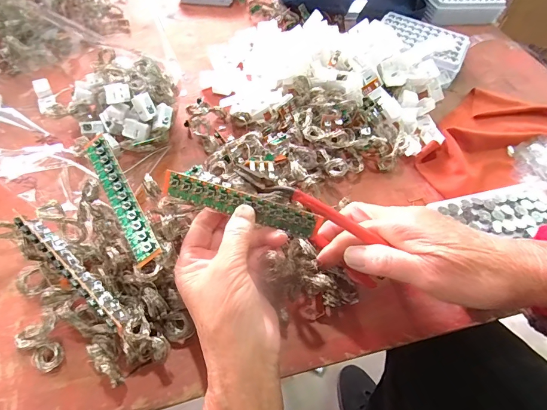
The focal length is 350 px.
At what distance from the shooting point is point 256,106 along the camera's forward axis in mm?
417

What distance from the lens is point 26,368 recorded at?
25.3 cm

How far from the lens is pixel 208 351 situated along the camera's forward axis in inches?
8.71

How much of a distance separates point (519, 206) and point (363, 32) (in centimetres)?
28.2

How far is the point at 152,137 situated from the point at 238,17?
0.312 metres

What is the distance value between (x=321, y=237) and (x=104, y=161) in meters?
0.196

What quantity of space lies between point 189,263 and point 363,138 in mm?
232

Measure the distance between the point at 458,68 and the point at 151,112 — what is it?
1.329 feet

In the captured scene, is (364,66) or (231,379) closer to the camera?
(231,379)

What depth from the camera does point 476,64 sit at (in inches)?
21.74

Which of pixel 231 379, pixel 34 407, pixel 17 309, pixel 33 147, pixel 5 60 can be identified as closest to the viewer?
pixel 231 379

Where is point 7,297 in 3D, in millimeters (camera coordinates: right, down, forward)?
(-227, 79, 283)

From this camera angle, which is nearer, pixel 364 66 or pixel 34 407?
pixel 34 407

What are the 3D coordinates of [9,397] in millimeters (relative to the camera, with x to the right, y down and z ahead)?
(-192, 141, 242)

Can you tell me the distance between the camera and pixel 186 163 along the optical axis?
38.2cm

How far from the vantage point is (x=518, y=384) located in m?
0.388

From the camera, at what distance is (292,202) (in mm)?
273

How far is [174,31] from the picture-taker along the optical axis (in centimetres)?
53.0

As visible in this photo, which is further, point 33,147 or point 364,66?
point 364,66

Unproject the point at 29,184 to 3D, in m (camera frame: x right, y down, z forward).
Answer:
(-0.238, -0.020, 0.325)

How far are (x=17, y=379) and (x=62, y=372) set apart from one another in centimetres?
3.2

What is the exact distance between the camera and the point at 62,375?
255 millimetres

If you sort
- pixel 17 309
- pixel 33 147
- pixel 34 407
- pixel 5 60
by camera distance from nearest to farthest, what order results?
1. pixel 34 407
2. pixel 17 309
3. pixel 33 147
4. pixel 5 60
